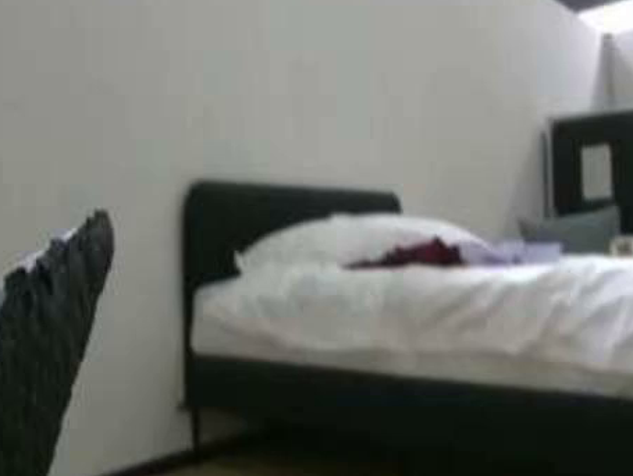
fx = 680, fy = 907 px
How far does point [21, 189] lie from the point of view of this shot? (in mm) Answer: The camera is 2164 millimetres from point [21, 189].
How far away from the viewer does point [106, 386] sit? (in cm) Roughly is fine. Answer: 237 centimetres, roughly.
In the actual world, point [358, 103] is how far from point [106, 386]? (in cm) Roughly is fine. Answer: Roughly 165 centimetres.
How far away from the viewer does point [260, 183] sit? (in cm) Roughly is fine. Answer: Looks like 290 centimetres.
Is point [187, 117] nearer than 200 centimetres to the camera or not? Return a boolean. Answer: False
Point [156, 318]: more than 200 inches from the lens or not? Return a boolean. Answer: False
